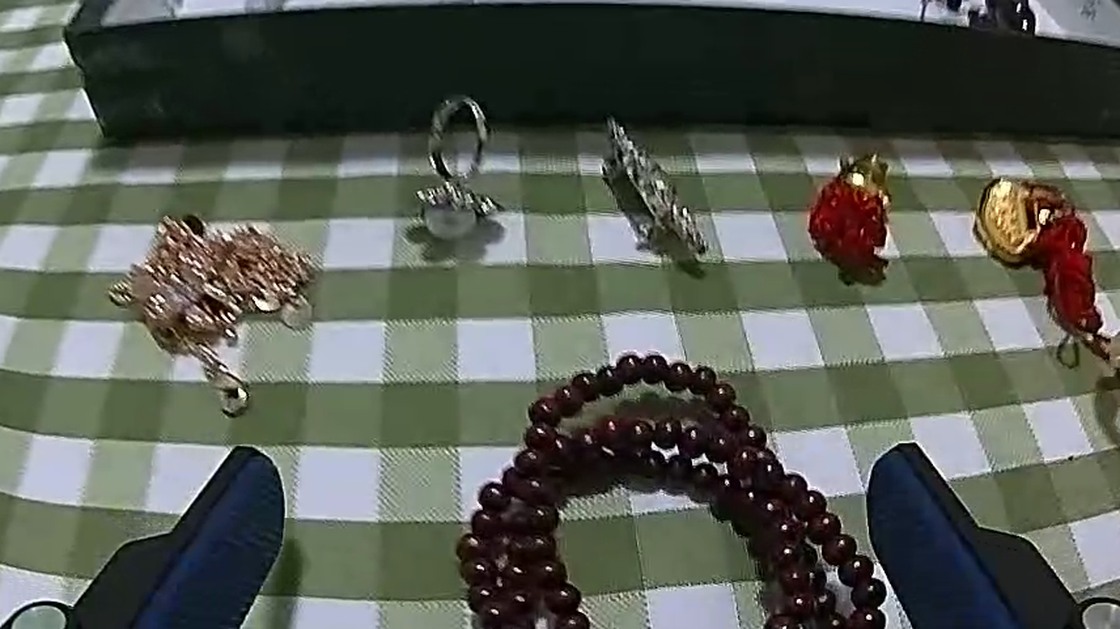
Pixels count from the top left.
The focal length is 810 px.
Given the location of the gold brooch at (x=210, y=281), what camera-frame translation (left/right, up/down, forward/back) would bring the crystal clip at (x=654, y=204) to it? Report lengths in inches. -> left: 4 / down: 1 / back: 1
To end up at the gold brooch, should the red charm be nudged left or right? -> left
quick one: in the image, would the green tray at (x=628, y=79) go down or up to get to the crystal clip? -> down
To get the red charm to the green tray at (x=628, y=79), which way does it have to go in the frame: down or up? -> up
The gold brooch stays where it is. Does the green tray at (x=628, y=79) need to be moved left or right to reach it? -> left
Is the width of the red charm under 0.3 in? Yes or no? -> no
